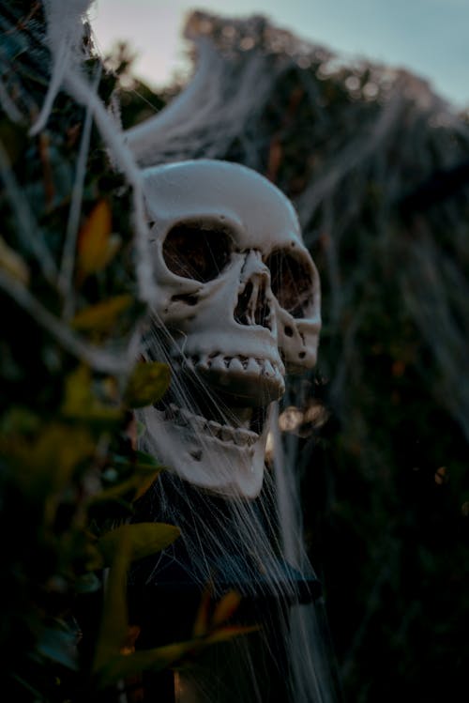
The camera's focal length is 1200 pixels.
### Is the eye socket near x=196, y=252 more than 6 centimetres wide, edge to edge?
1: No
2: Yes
1: No

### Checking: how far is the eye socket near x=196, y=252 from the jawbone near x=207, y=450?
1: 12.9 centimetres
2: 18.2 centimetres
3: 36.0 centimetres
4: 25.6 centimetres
1: 12.9 centimetres

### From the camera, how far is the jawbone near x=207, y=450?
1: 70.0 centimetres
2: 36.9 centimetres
1: 70.0 centimetres

